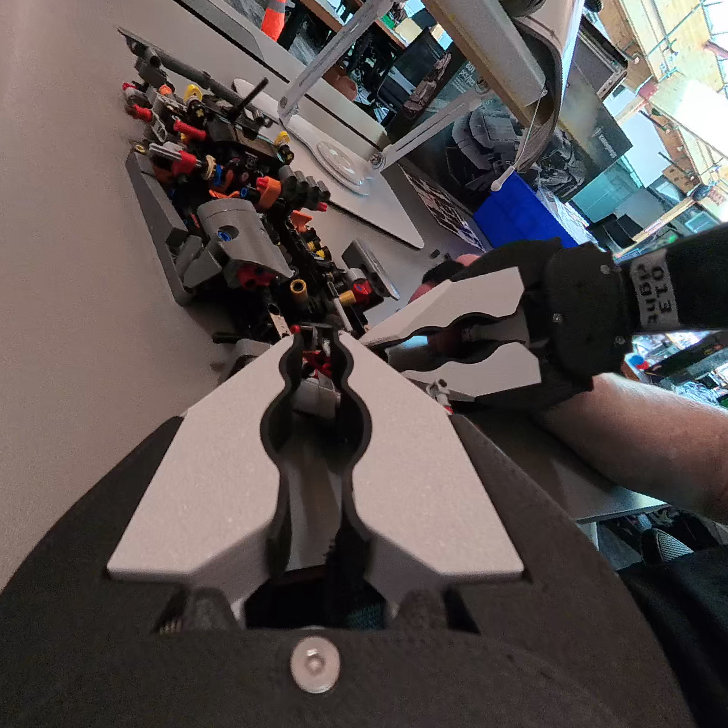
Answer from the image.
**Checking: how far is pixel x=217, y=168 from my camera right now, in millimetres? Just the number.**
202

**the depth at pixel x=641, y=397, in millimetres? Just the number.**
363

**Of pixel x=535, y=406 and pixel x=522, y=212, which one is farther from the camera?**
pixel x=522, y=212

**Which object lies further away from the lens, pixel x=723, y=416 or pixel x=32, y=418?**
pixel x=723, y=416

